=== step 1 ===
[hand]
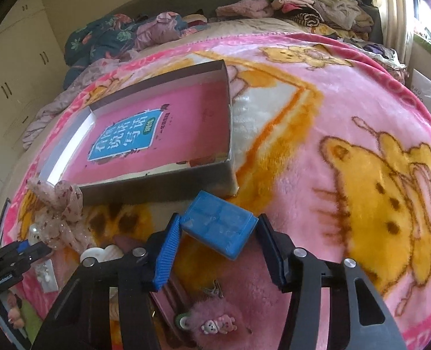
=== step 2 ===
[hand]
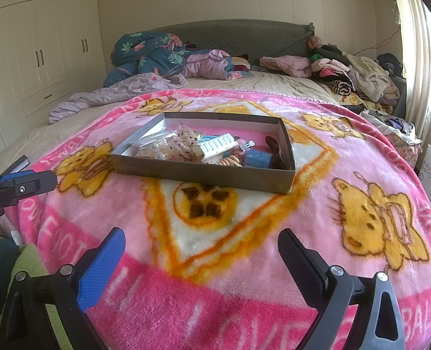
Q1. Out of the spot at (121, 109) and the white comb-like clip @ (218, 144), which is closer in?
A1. the white comb-like clip @ (218, 144)

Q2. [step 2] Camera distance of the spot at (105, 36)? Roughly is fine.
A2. 197 cm

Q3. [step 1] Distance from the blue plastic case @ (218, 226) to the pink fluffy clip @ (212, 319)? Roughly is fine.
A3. 6 cm

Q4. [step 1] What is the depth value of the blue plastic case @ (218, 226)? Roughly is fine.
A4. 10 cm

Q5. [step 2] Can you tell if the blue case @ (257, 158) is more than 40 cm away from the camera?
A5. nope

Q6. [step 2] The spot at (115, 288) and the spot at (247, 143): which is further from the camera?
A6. the spot at (247, 143)

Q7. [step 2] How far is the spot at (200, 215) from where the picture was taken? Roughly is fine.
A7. 24 cm

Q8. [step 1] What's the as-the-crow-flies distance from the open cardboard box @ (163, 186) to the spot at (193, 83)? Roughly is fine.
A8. 22 cm

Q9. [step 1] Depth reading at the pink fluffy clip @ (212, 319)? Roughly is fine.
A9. 7 cm

